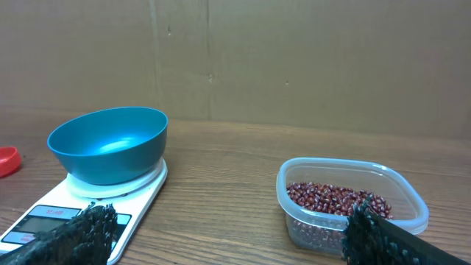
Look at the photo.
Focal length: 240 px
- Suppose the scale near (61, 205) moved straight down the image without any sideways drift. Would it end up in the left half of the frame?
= yes
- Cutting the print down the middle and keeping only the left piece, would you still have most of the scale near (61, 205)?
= yes
